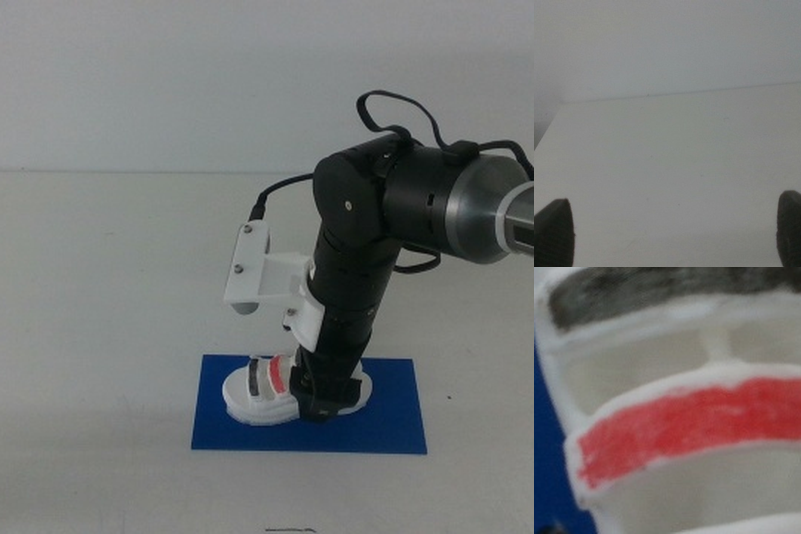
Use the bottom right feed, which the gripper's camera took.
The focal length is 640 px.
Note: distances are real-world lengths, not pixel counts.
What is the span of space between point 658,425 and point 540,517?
0.187 ft

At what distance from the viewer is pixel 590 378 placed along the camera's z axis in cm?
9.4

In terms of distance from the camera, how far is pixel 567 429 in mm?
101

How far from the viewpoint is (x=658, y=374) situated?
0.303 feet

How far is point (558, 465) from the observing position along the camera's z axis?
0.430ft

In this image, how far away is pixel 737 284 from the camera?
0.291 feet

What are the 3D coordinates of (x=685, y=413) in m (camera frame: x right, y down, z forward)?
(0.002, 0.002, 0.086)

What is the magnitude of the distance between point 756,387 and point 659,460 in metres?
0.016

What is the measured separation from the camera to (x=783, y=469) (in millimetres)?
88

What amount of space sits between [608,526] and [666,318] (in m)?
0.031

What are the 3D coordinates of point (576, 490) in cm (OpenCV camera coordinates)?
(-1.3, 1.3, 9.4)

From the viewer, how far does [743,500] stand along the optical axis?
0.292 feet

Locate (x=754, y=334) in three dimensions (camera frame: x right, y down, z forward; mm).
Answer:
(13, -10, 92)

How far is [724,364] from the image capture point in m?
0.089

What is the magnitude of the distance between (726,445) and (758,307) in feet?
0.066

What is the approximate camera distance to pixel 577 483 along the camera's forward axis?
9.3 cm
